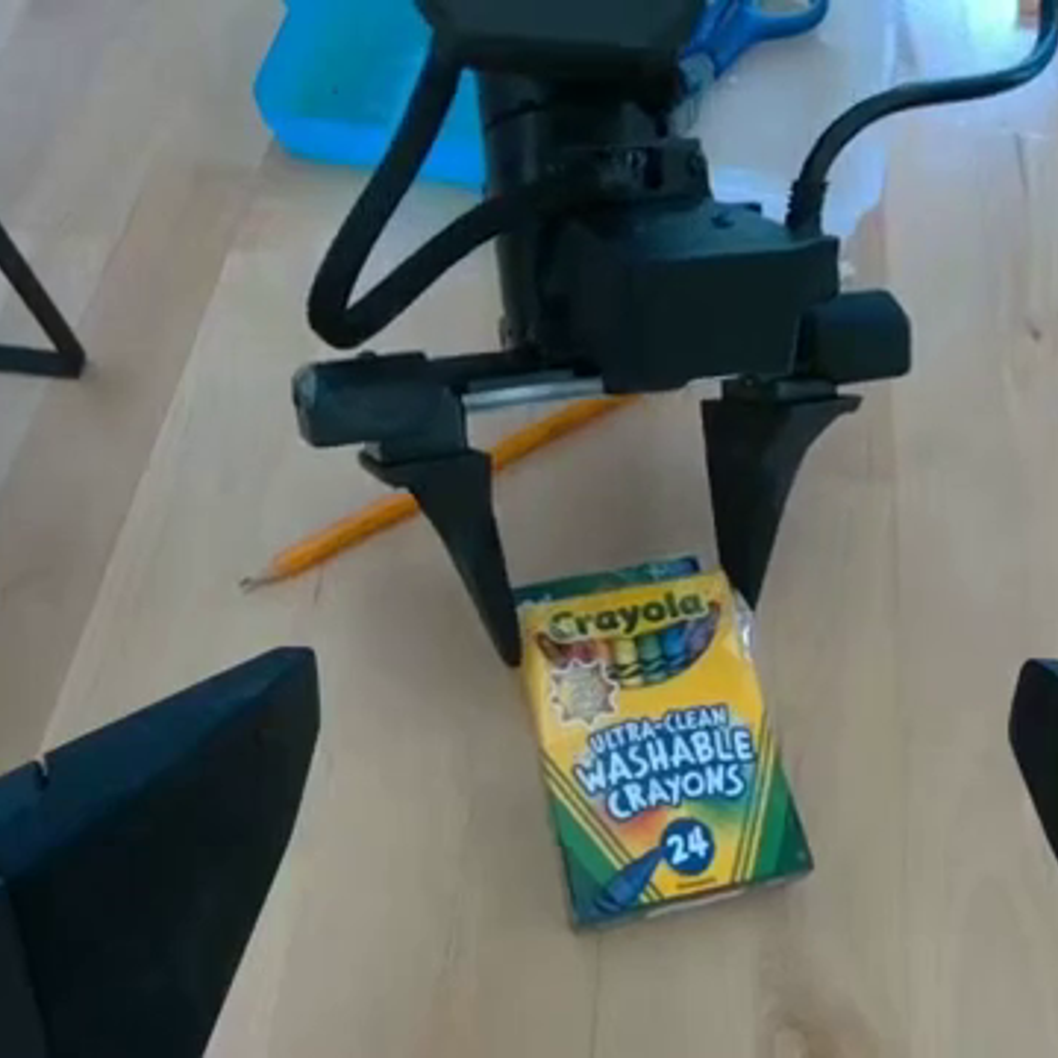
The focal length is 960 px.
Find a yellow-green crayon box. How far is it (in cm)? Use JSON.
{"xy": [662, 762], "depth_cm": 28.4}
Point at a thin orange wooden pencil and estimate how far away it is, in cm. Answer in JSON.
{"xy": [551, 427], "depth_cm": 36.9}
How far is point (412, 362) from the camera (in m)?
0.251
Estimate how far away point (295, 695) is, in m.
0.100
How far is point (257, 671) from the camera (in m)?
0.097
